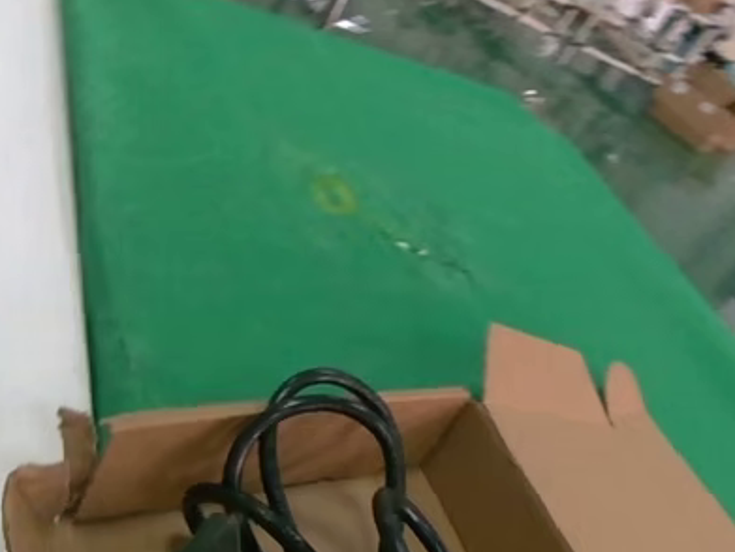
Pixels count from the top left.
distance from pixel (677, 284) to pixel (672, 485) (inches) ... 12.3
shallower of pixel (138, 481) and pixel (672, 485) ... pixel (138, 481)
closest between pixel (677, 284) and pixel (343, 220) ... pixel (343, 220)
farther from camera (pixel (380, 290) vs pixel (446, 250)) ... pixel (446, 250)
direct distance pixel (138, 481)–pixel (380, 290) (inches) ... 9.1
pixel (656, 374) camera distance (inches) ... 22.6
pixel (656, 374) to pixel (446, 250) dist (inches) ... 7.8
